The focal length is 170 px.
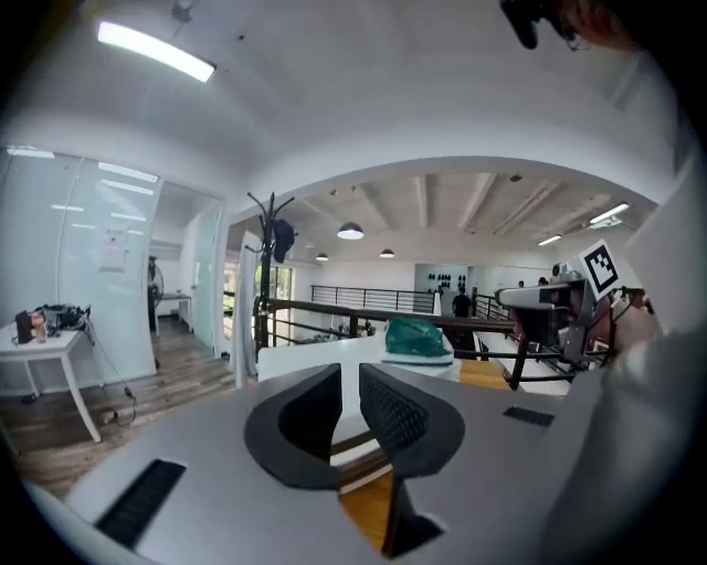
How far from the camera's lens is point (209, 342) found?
2.06 meters

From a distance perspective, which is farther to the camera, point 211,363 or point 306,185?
point 211,363

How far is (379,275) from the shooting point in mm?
6523

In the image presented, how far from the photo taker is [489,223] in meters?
4.43

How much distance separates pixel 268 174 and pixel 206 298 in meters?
1.98

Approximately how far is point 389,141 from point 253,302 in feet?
5.30

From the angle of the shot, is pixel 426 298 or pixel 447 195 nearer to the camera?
pixel 447 195

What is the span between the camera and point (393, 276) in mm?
6316

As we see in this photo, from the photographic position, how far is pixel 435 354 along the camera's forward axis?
30.7cm

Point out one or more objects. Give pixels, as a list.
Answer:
- oven (322, 359)

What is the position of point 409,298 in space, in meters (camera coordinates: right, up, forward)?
(2.273, -0.617, 6.189)

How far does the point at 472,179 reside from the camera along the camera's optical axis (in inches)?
113.88

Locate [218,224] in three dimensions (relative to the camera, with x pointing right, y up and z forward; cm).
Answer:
(-181.1, 79.8, 186.1)

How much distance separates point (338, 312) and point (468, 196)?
15.197ft

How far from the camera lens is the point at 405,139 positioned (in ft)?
3.48

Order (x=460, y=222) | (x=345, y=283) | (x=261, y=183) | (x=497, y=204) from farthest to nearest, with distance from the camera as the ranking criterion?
(x=345, y=283) → (x=460, y=222) → (x=497, y=204) → (x=261, y=183)

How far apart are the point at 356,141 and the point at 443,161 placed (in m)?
0.80

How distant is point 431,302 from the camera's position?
5.86 m
